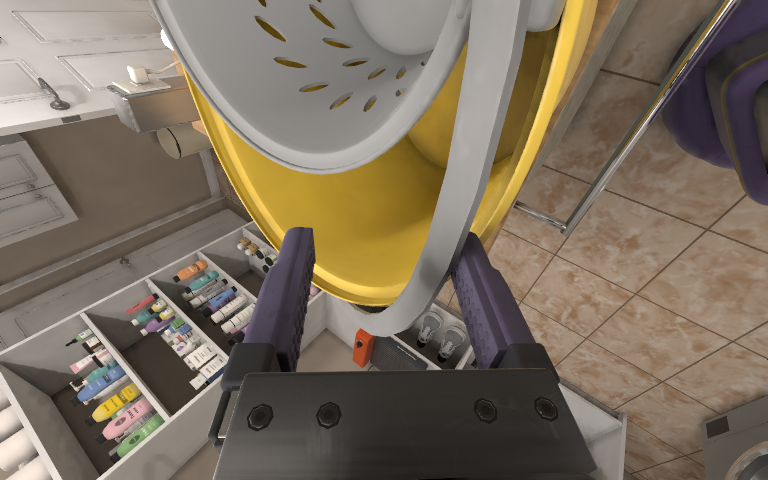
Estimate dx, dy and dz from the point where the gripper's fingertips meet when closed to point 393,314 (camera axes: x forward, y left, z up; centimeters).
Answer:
(4.7, -0.6, -4.2)

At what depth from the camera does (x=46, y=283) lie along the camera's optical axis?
2150 millimetres

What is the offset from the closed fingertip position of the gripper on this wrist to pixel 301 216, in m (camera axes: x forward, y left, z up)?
(0.199, 0.088, 0.027)

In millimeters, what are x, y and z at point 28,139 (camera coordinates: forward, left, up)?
(1804, 2095, 592)

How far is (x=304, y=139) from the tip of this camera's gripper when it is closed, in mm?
105

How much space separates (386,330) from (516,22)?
6.62 inches

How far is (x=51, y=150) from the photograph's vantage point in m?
1.91

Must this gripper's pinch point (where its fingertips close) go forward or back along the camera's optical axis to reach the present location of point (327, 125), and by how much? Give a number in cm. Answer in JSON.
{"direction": "forward", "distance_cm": 7.0}

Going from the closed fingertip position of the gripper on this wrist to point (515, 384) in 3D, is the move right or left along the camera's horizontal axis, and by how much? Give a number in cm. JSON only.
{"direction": "right", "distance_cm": 2.9}

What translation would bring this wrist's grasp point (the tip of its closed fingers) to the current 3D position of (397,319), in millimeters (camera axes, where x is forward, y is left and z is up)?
(44, -8, -44)

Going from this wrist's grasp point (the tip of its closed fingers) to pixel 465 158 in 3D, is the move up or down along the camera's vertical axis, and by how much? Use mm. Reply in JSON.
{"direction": "up", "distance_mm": 26}

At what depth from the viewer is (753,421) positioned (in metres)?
1.12

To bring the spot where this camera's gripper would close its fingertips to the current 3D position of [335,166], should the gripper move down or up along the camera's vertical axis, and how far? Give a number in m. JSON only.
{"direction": "up", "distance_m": 0.043}

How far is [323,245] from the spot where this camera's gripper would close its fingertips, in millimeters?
203

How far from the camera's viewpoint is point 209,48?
205mm

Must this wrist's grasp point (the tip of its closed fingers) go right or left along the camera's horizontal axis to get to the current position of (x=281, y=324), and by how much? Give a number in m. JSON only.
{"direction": "left", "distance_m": 0.029}

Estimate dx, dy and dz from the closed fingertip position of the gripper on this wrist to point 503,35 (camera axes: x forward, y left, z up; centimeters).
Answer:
(-5.7, -2.9, 5.0)

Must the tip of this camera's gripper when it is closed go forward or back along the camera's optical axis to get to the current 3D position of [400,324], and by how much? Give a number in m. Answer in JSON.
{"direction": "forward", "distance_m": 0.043}
